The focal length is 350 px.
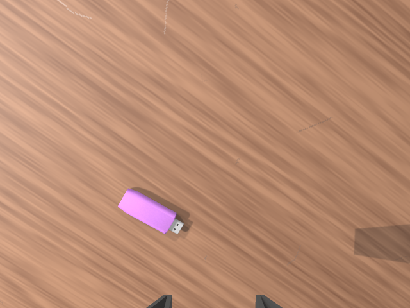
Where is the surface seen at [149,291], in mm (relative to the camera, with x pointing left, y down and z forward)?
(37, 93, 240)

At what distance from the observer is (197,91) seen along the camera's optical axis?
8.49 inches

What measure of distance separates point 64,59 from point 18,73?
0.029m

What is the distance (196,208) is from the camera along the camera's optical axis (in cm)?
22.9

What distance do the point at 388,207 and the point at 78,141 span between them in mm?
204

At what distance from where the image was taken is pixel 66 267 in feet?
0.773

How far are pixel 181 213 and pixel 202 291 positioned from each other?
0.057 m

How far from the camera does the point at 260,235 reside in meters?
0.233

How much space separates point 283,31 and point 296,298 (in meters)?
0.176

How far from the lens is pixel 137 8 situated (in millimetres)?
207

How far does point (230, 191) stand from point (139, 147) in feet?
0.210

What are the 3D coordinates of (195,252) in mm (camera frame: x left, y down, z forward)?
(7, 65, 235)

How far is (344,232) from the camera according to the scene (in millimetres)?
234

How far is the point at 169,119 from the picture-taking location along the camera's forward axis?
0.717 ft

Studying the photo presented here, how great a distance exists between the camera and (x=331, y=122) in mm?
220

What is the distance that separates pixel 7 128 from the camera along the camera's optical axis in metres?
0.218

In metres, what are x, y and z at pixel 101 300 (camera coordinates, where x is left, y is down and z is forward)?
(0.070, 0.099, 0.240)
